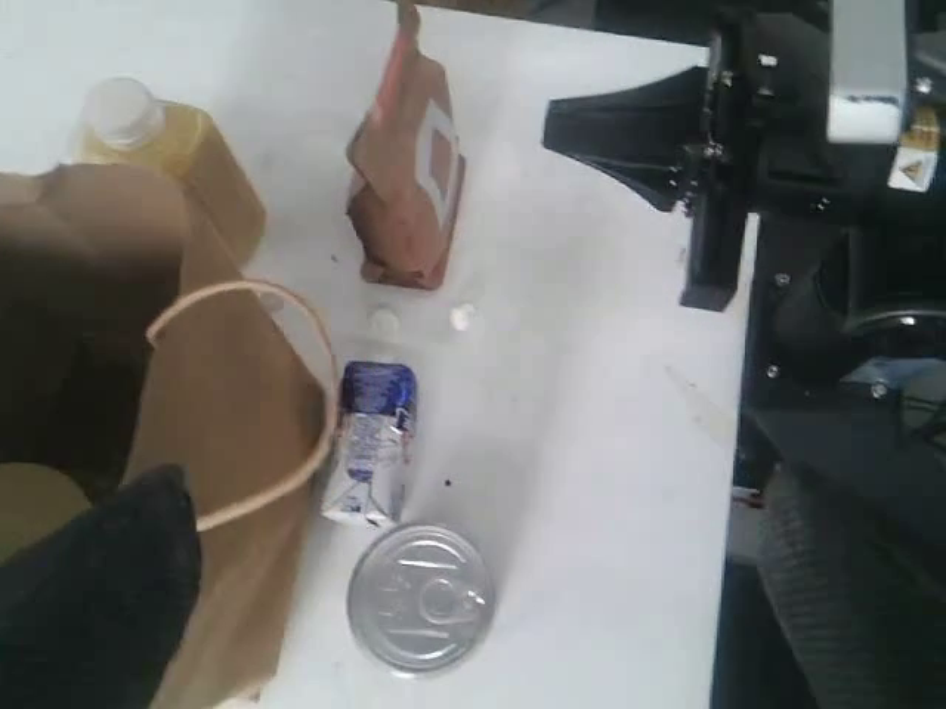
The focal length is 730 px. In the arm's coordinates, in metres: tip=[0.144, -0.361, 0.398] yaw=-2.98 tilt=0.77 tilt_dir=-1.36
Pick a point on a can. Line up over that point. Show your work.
Can: at (422, 601)
Going straight down, the gripper lands at: (500, 610)
Offset right in the picture: about -0.038 m
Offset up in the picture: about -0.001 m
Picture right, in the arm's axes = (cos(yaw), sin(yaw)) = (cos(-2.98), sin(-2.98)) = (-0.987, -0.161)
Picture up, in the arm's axes = (-sin(yaw), cos(yaw)) = (0.161, -0.987)
Move = offset right * picture right + offset up * picture up = -0.038 * (-0.987, -0.161) + (-0.001) * (0.161, -0.987) = (0.037, 0.007) m
New position = tip + move = (0.144, -0.361) + (0.037, 0.007) = (0.181, -0.354) m
Length of the move = sqrt(0.037^2 + 0.007^2) = 0.038 m
Already lined up (within 0.02 m)? 0.038 >= 0.02, so no
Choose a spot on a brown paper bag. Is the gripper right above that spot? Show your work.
Brown paper bag: at (405, 155)
Going straight down, the gripper lands at: (500, 610)
Offset right in the picture: about -0.054 m
Offset up in the picture: about 0.256 m
Picture right, in the arm's axes = (cos(yaw), sin(yaw)) = (cos(-2.98), sin(-2.98)) = (-0.987, -0.161)
Picture up, in the arm's axes = (-sin(yaw), cos(yaw)) = (0.161, -0.987)
Move = offset right * picture right + offset up * picture up = -0.054 * (-0.987, -0.161) + 0.256 * (0.161, -0.987) = (0.095, -0.244) m
New position = tip + move = (0.144, -0.361) + (0.095, -0.244) = (0.239, -0.605) m
Length of the move = sqrt(0.095^2 + (-0.244)^2) = 0.262 m
Lined up (within 0.02 m)? 0.262 >= 0.02, so no
